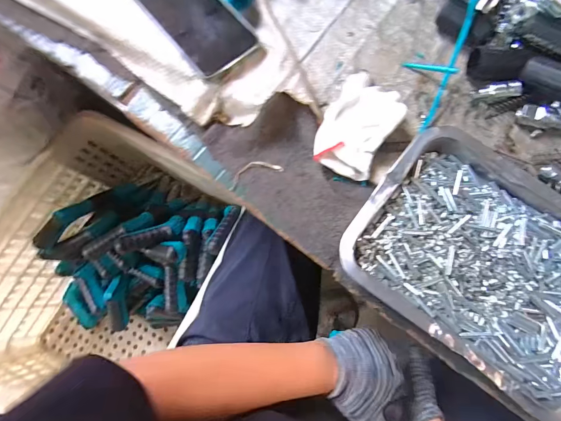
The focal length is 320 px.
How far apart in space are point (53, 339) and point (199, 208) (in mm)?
533

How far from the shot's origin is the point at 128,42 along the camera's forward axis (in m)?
0.375

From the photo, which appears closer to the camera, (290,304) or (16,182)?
(290,304)

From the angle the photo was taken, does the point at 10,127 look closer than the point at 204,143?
No

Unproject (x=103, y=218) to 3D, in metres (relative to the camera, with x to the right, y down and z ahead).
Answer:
(-0.403, 0.018, 0.781)

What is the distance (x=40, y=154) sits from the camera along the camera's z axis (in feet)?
2.244

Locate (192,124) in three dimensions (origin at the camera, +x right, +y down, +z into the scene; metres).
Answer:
(-0.098, -0.098, 0.374)

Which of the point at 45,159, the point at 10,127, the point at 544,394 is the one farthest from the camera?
the point at 45,159

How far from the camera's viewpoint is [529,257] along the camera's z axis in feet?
0.980

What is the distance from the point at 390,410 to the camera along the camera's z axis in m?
0.366

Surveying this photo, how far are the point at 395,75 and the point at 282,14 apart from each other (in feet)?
0.519

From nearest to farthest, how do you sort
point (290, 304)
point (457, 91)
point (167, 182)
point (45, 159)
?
1. point (457, 91)
2. point (290, 304)
3. point (45, 159)
4. point (167, 182)

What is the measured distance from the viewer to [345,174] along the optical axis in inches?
13.29

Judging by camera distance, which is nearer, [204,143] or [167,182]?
[204,143]

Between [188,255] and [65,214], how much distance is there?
0.298 meters

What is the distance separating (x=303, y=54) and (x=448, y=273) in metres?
0.298

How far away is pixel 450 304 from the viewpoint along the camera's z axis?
30.0 cm

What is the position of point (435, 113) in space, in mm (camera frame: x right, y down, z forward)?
(174, -108, 345)

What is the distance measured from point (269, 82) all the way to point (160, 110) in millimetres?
139

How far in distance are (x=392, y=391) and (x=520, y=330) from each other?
0.155 meters

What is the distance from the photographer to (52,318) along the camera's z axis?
2.968 ft

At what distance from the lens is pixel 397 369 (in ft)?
1.202

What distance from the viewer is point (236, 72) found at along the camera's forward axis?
0.343 meters
